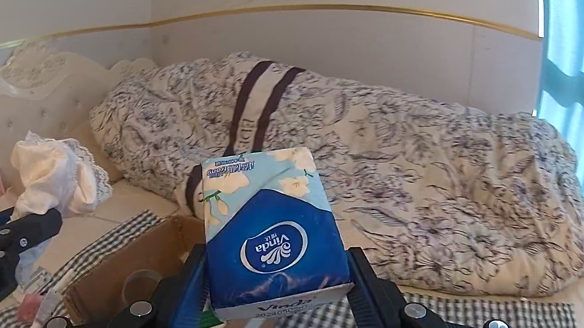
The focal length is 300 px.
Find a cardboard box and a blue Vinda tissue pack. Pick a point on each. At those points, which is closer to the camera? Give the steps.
Cardboard box: at (93, 298), depth: about 35.6 cm
Blue Vinda tissue pack: at (274, 247), depth: about 10.5 cm
Compare the depths: 10.5 < 35.6
Closer to the camera: blue Vinda tissue pack
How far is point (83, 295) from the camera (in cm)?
34.0
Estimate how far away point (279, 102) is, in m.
0.879
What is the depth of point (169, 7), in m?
1.486
